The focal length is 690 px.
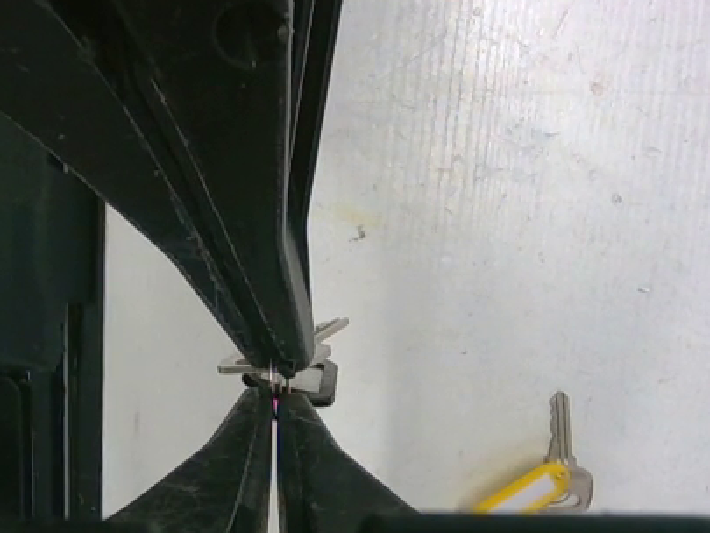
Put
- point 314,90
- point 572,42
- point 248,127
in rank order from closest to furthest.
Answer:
point 248,127
point 314,90
point 572,42

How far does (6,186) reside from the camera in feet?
0.93

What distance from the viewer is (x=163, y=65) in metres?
0.08

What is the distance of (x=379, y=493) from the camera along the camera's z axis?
8.9 centimetres

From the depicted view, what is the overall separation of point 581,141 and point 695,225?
2.22 inches

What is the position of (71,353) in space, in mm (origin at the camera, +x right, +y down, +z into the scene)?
(-126, 38, 294)

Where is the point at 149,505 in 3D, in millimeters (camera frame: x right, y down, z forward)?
(-25, 29, 80)

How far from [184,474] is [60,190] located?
22.7 cm

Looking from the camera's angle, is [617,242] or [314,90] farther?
[617,242]

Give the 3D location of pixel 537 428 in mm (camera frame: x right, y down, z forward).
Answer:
(76, 68, 294)

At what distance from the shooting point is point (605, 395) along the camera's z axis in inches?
11.52

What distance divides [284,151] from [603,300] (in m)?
0.22

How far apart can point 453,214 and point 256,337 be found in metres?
0.17

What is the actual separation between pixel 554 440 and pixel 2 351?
0.24 metres

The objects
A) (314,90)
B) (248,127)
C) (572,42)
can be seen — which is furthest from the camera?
(572,42)

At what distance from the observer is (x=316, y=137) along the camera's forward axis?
140 millimetres

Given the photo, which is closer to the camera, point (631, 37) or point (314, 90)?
point (314, 90)

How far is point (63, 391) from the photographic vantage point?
11.63 inches

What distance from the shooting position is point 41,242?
287 mm

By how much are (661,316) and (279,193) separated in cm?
23.3

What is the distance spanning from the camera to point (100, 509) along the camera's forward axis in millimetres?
298

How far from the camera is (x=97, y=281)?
0.29 metres
